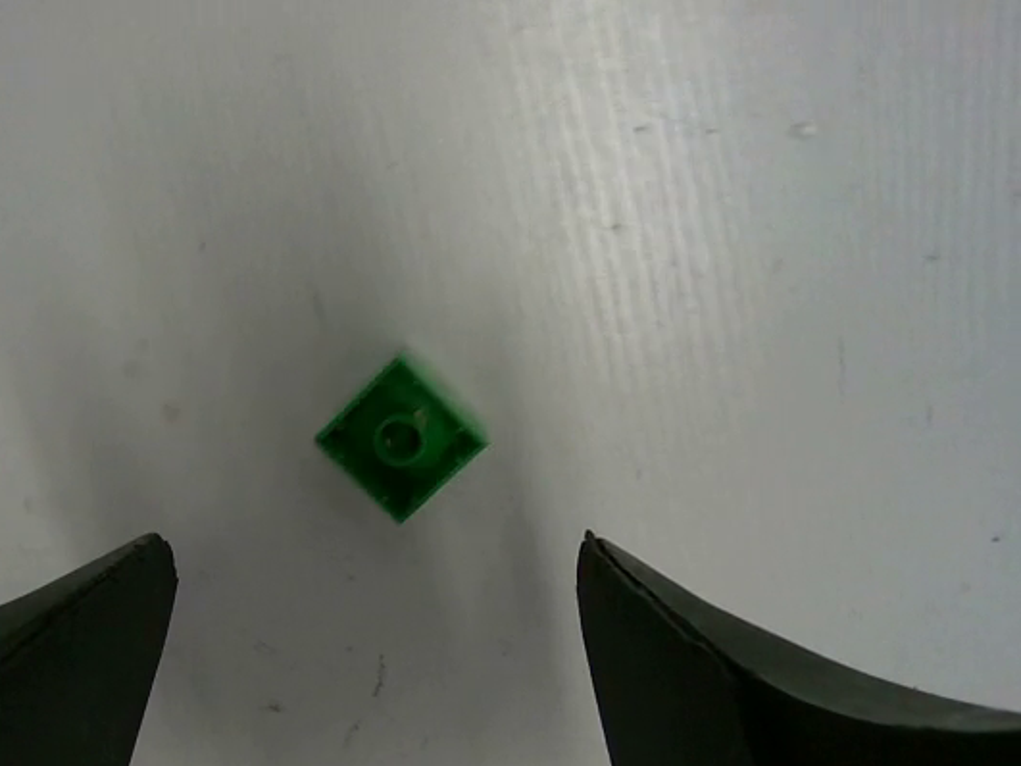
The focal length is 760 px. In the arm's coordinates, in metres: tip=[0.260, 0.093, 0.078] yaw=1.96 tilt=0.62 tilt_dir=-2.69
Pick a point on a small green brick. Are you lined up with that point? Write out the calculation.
Small green brick: at (400, 437)
Going straight down, the gripper lands at: (390, 483)
Offset right in the image ~ 0.003 m
Offset up in the image ~ 0.013 m
Image right, in the arm's axes = (cos(yaw), sin(yaw)) = (cos(1.96), sin(1.96)) = (-0.379, 0.925)
Image up, in the arm's axes = (-sin(yaw), cos(yaw)) = (-0.925, -0.379)
Move = offset right * image right + offset up * image up = 0.003 * (-0.379, 0.925) + 0.013 * (-0.925, -0.379) = (-0.013, -0.002) m
Target = tip + move = (0.260, 0.093) + (-0.013, -0.002) = (0.247, 0.091) m
Length of the move = sqrt((-0.013)**2 + (-0.002)**2) = 0.013 m
Lined up (within 0.02 m)? 0.013 < 0.02, so yes
